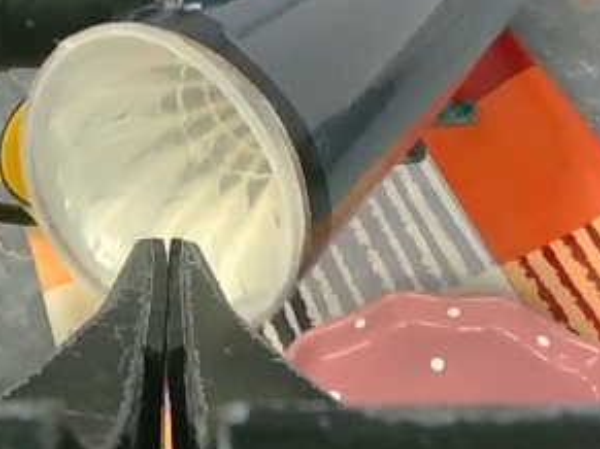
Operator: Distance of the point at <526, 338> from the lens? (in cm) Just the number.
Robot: 40.2
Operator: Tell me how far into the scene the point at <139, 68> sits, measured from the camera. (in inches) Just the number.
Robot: 6.3
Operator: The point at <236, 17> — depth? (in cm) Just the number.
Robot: 15.8
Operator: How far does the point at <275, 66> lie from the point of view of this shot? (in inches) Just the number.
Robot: 6.0
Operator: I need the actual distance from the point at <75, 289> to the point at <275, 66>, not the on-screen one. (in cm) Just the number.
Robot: 33.4
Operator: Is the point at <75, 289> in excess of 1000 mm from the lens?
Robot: no
